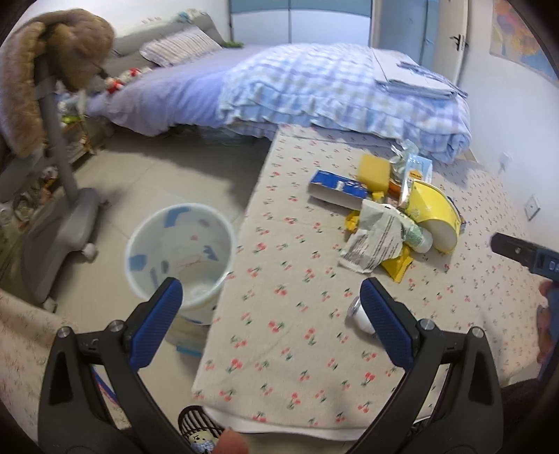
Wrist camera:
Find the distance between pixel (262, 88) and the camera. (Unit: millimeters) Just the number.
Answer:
475
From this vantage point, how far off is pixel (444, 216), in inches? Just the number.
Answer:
9.0
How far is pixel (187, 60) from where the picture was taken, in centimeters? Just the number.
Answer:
117.1
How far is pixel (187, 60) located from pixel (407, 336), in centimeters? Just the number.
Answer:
177.5
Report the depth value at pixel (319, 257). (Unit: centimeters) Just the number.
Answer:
28.1
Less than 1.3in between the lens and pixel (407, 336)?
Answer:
no
